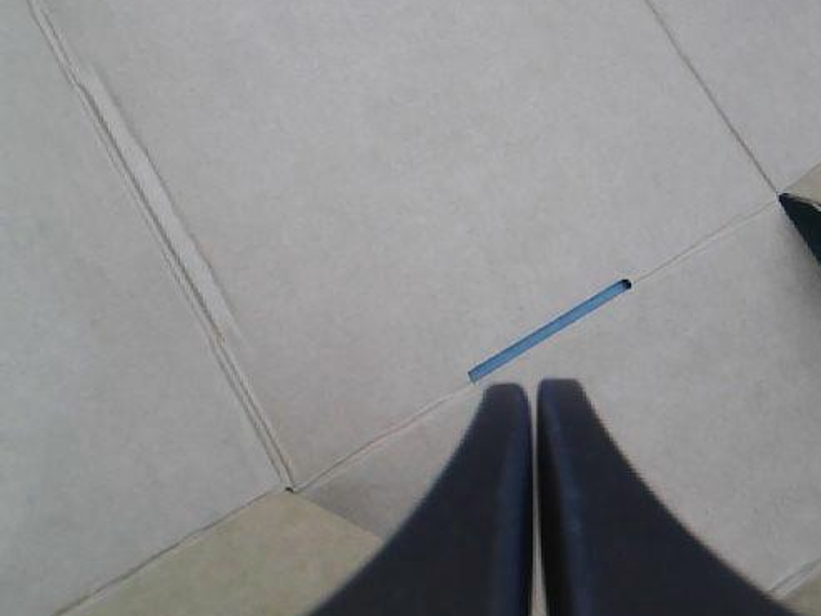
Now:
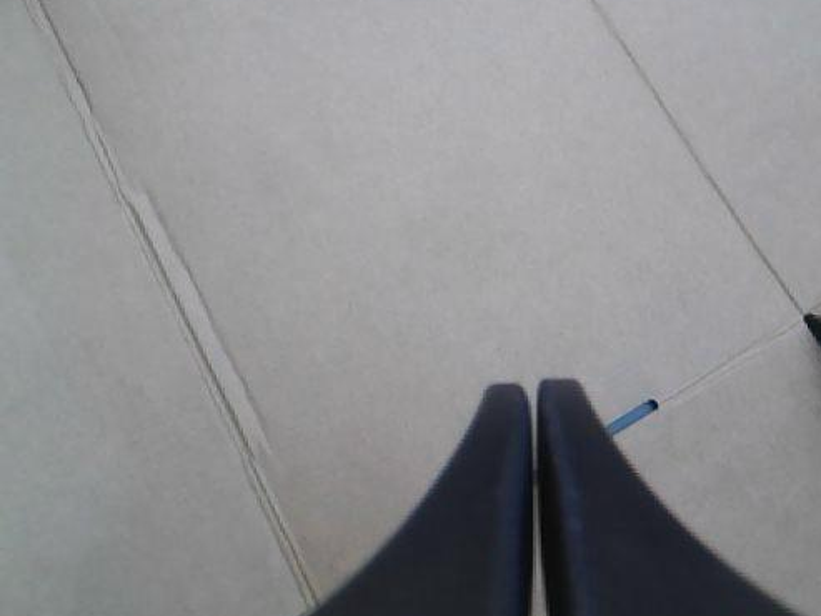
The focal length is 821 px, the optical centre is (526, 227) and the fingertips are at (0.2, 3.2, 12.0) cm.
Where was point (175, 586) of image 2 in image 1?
[145, 460]
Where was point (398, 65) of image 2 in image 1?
out of view
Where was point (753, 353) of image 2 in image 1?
[727, 233]
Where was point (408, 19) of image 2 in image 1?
out of view
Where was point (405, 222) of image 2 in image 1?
[371, 105]
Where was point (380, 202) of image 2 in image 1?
[344, 84]
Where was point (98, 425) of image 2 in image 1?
[58, 304]
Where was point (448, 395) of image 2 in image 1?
[420, 277]
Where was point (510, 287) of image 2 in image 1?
[481, 170]
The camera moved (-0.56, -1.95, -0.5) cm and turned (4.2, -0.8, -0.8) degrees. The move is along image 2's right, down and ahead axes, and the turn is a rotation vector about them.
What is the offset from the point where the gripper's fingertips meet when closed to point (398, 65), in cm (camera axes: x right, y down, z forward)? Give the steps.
Same point in image 1: out of view, so can't triangulate
Estimated depth ≈ 29.8 cm
Right of the camera = (x - centre x) · depth / focal length = (398 - 526) · 29.8 / 821 = -4.6 cm
Down from the camera = (y - centre y) · depth / focal length = (65 - 227) · 29.8 / 821 = -5.9 cm
Offset = (right, down, depth) - fingertips = (-4.6, -5.9, 29.8) - (0.2, 3.2, 12.0) = (-4.8, -9.1, 17.8) cm
Between the fingers? no
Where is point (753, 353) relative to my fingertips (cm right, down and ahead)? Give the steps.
Same point in image 1: (727, 233)
Lens distortion: small
Without the rotation = (727, 233) rotated by (-4.2, 0.8, 0.8) degrees = (739, 296)
Shift in y = 296 - 353 = -57 px
Pixels from centre = 296 - 227 = 69 px
Depth = (focal length · move down - pixels from centre · move ahead) / shift = (821 · (-1.95) - 69 · (-0.5)) / (-57) = (-1600.95 - (-34.5)) / (-57) = -1566.45 / (-57) = 27.5 cm
Right of the camera = (x - centre x) · depth / focal length = (753 - 526) · 27.5 / 821 = 7.6 cm
Down from the camera = (y - centre y) · depth / focal length = (353 - 227) · 27.5 / 821 = 4.2 cm
Offset = (right, down, depth) - fingertips = (7.6, 4.2, 27.5) - (0.2, 3.2, 12.0) = (7.4, 1.0, 15.5) cm
Between the fingers? no
